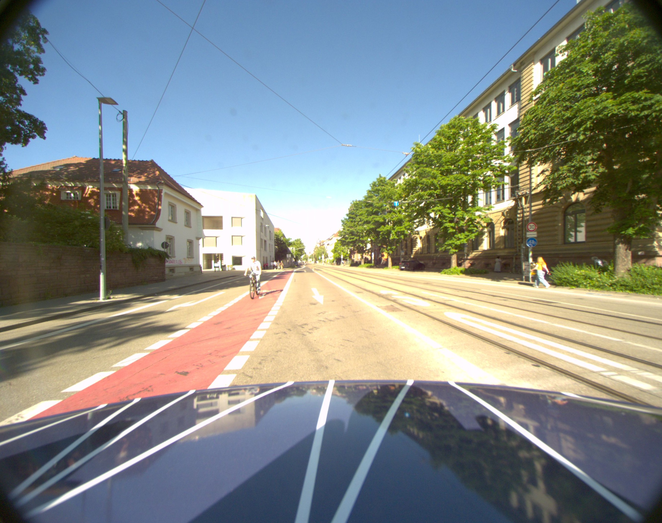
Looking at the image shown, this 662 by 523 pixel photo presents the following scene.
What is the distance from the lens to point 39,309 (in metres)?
8.64

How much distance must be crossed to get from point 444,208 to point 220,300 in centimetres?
1961

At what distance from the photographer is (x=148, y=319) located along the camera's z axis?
744cm

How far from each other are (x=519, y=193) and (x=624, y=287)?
1358cm

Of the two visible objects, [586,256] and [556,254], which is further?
[556,254]

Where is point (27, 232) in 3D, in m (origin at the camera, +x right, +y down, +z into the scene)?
(-12.94, -1.34, 9.88)

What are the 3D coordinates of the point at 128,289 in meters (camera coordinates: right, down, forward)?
(-12.47, 1.57, 14.21)

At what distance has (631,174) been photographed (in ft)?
32.4

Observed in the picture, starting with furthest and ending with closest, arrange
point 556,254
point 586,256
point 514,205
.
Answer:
point 514,205, point 556,254, point 586,256

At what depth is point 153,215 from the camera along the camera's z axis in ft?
61.2

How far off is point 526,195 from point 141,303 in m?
28.8

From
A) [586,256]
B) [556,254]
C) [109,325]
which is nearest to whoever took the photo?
[109,325]

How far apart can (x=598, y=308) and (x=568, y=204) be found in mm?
14708

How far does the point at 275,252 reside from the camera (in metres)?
70.7

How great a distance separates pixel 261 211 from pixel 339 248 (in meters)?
35.9

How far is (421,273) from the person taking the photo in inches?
1064

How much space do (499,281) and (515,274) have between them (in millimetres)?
6553

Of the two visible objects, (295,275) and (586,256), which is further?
(295,275)

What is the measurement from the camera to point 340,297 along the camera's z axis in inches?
411

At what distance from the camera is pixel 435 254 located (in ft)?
116

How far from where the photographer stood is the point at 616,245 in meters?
10.7

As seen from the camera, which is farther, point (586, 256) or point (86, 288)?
point (586, 256)

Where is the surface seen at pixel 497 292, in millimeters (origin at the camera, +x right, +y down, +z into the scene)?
(8224, 1384, 11553)
